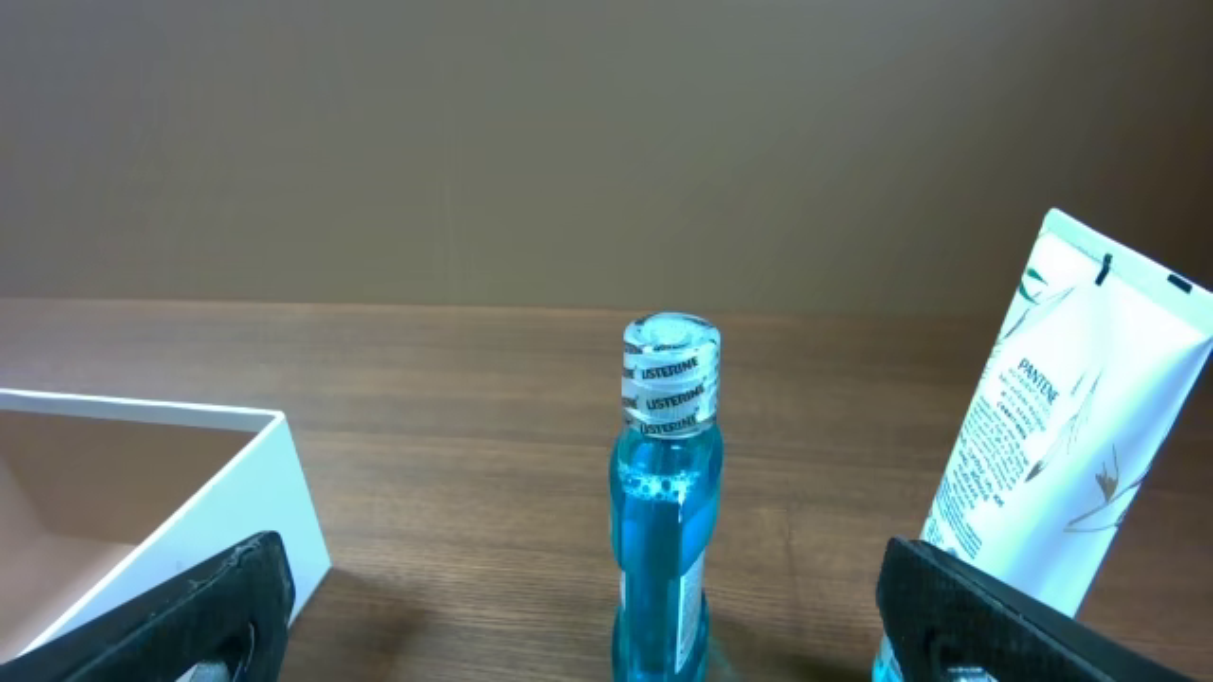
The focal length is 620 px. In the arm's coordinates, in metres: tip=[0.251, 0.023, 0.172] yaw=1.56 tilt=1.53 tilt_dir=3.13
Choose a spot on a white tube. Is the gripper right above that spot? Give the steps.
White tube: at (1105, 334)
Where the gripper would land: below the image
Offset right in the image ≈ 0.126 m
Offset up in the image ≈ 0.069 m
Image right, in the arm's axes = (cos(yaw), sin(yaw)) = (cos(1.56), sin(1.56)) = (0.011, 1.000)
Image up, in the arm's axes = (-sin(yaw), cos(yaw)) = (-1.000, 0.011)
Move = offset right * image right + offset up * image up = 0.126 * (0.011, 1.000) + 0.069 * (-1.000, 0.011) = (-0.068, 0.127) m
New position = tip + move = (0.251, 0.023) + (-0.068, 0.127) = (0.183, 0.150) m
Distance to move = sqrt((-0.068)^2 + 0.127^2) = 0.144 m
Lined up (within 0.02 m)? 0.144 >= 0.02, so no
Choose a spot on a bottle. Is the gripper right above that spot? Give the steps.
Bottle: at (668, 457)
Where the gripper would land: below the image
Offset right in the image ≈ 0.020 m
Offset up in the image ≈ 0.087 m
Image right, in the arm's axes = (cos(yaw), sin(yaw)) = (cos(1.56), sin(1.56)) = (0.011, 1.000)
Image up, in the arm's axes = (-sin(yaw), cos(yaw)) = (-1.000, 0.011)
Move = offset right * image right + offset up * image up = 0.020 * (0.011, 1.000) + 0.087 * (-1.000, 0.011) = (-0.087, 0.021) m
New position = tip + move = (0.251, 0.023) + (-0.087, 0.021) = (0.164, 0.044) m
Distance to move = sqrt((-0.087)^2 + 0.021^2) = 0.089 m
Lined up (within 0.02 m)? 0.089 >= 0.02, so no
